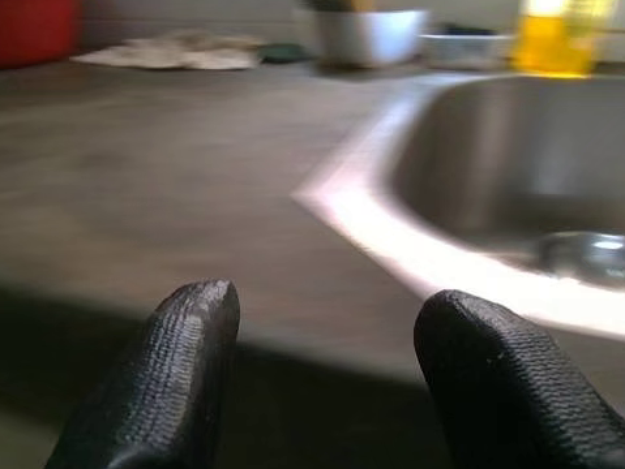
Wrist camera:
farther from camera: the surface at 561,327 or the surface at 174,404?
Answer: The surface at 561,327.
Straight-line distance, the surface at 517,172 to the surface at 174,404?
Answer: Approx. 54.5 cm.
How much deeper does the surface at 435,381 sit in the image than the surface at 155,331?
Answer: Approx. 2.1 cm.
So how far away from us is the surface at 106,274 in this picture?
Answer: Approx. 17.8 cm.
